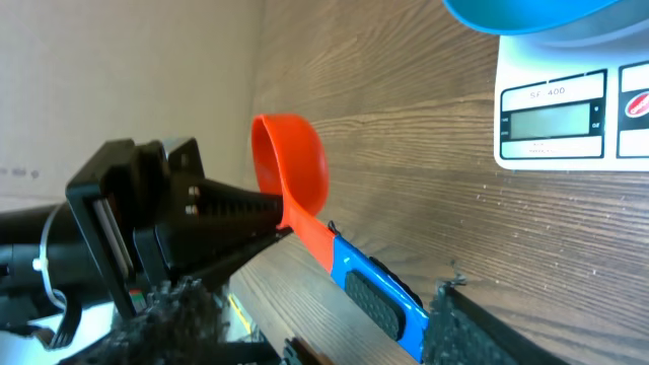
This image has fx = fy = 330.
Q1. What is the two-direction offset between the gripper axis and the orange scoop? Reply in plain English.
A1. The gripper is lined up with the orange scoop once it moves 1.5 cm to the left and 0.9 cm up.

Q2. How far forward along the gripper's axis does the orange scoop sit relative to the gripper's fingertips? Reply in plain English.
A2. The remaining forward travel before the fingers are even with the orange scoop is 7.7 cm.

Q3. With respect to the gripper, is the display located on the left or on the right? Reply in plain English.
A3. From the hand's current position, the display is to the right.

